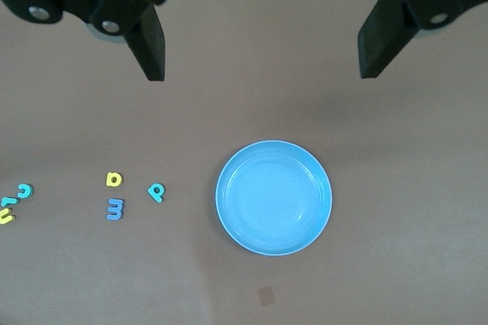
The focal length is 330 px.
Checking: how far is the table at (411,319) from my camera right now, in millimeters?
557 mm
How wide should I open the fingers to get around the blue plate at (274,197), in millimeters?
197 mm
